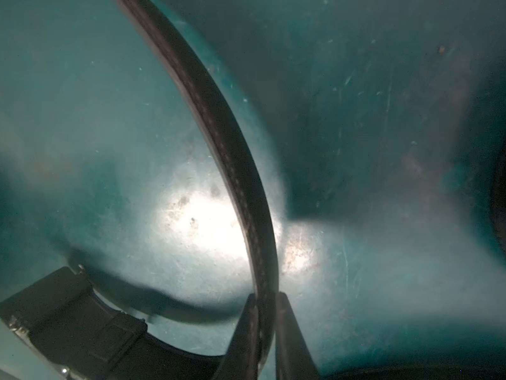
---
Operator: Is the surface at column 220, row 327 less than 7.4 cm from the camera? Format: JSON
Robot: {"answer": false}
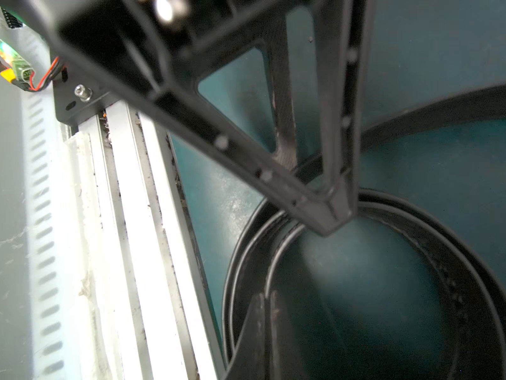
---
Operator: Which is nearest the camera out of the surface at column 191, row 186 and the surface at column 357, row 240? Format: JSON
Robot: {"answer": "surface at column 357, row 240"}
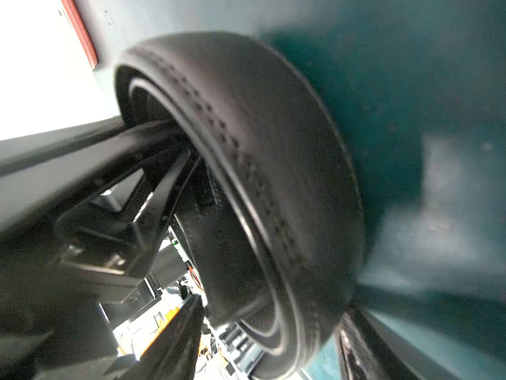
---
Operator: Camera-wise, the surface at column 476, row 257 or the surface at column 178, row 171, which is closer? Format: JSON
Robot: {"answer": "surface at column 476, row 257"}
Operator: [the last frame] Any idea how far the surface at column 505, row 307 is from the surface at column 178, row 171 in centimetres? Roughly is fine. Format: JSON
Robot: {"answer_cm": 11}
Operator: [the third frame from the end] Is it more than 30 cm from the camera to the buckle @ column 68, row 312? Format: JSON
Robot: {"answer": false}
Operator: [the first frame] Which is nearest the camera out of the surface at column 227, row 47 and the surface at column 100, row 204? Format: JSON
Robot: {"answer": "surface at column 227, row 47"}
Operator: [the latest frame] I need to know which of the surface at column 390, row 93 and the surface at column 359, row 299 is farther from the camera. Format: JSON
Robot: {"answer": "surface at column 359, row 299"}
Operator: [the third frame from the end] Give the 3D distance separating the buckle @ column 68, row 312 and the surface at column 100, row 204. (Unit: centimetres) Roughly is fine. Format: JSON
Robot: {"answer_cm": 8}
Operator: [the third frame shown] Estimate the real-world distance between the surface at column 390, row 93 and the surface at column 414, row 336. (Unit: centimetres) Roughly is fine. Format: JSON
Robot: {"answer_cm": 8}
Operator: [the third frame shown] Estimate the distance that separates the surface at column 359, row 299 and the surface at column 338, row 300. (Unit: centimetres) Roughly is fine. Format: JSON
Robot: {"answer_cm": 4}
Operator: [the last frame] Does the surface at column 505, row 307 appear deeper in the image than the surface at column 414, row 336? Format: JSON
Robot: {"answer": false}
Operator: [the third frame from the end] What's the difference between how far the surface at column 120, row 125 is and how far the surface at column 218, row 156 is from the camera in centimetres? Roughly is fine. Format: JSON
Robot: {"answer_cm": 6}
